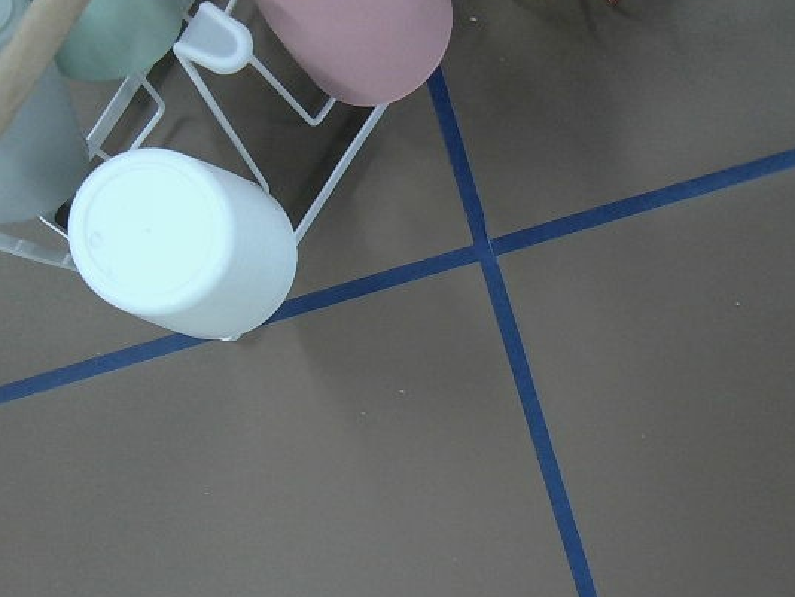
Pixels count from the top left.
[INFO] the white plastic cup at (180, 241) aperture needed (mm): 58
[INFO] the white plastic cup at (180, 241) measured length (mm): 90
